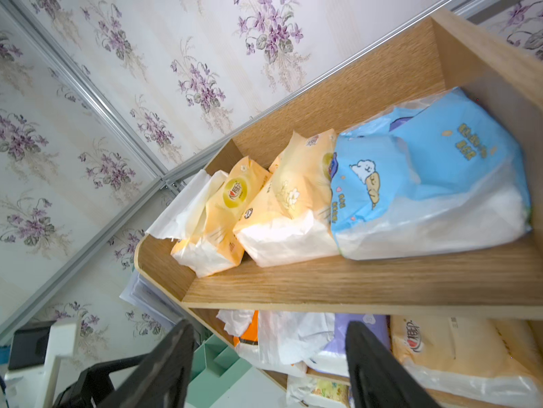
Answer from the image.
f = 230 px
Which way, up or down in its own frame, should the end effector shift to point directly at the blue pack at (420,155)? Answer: up
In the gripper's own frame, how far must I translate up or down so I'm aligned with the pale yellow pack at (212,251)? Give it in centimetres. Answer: down 5.2 cm
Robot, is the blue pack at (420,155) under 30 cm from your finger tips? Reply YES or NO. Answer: YES
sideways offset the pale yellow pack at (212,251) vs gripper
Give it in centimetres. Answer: left 5.2 cm
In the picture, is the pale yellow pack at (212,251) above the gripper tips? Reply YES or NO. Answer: YES
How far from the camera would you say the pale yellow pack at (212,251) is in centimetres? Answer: 22.5 cm
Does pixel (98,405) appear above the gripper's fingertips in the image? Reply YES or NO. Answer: NO
